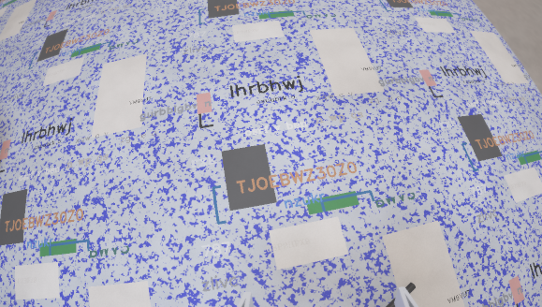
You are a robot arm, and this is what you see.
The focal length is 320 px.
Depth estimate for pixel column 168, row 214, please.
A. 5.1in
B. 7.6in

B

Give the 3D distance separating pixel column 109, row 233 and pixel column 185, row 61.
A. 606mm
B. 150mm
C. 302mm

B

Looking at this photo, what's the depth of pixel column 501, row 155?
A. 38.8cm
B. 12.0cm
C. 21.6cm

C

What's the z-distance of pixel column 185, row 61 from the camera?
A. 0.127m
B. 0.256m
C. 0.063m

B

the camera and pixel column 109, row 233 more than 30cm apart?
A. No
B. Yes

A

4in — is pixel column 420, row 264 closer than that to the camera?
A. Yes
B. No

B

